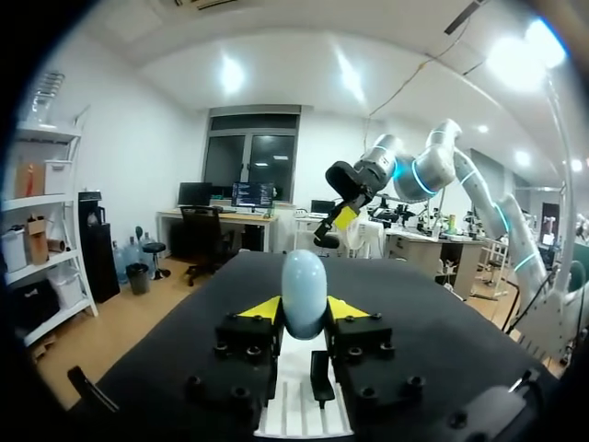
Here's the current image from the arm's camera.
pixel (340,132) depth estimate:
2.7 meters
pixel (160,188) observed depth:
2.1 meters
farther of pixel (345,66) and pixel (374,229):
pixel (345,66)
pixel (195,125) depth estimate:
2.6 meters
nearer item, pixel (138,227) vs pixel (271,139):
pixel (138,227)
true distance pixel (271,139) to pixel (195,125):
1.4 meters
distance from pixel (374,229) to pixel (345,66):
1.8 meters
